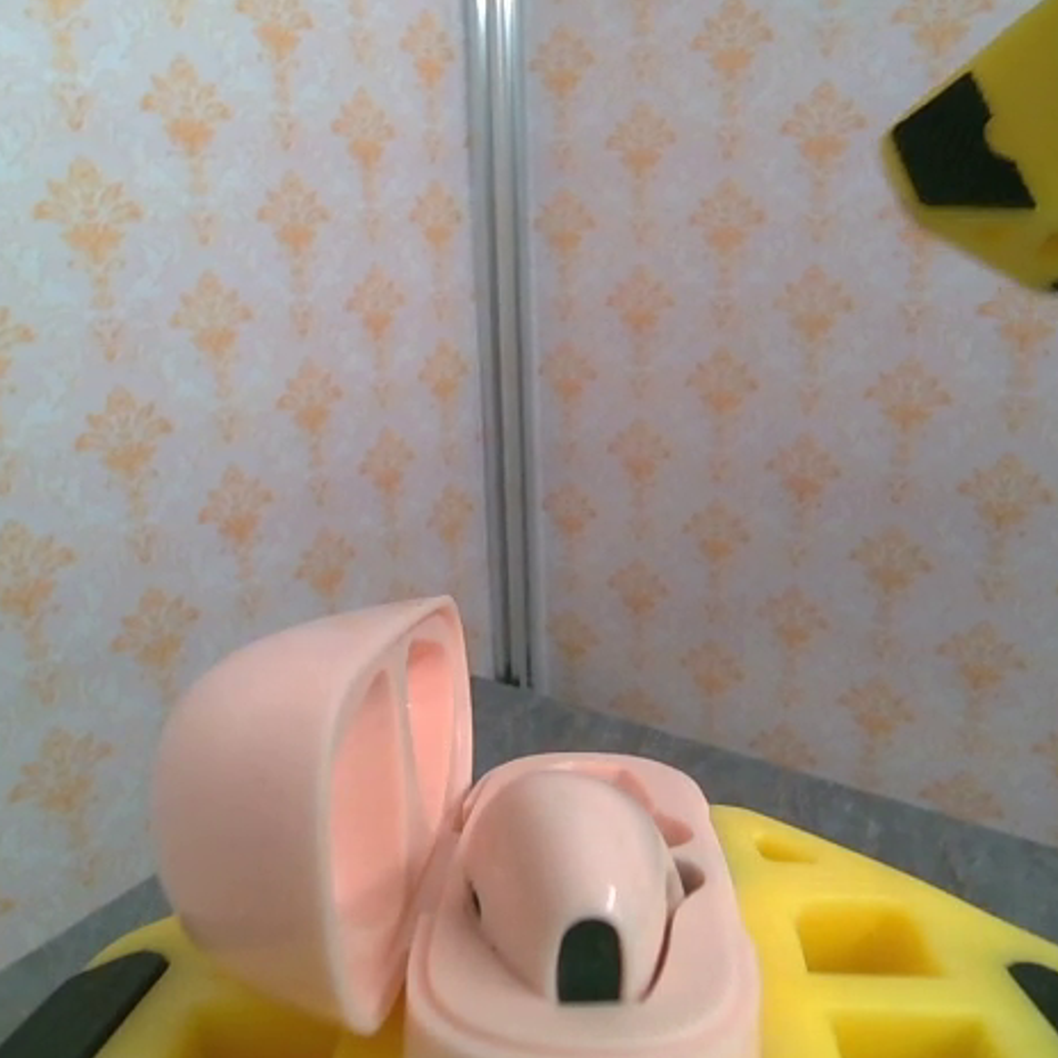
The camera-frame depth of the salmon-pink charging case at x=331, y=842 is 6 cm.
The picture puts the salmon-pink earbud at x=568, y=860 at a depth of 6 cm.
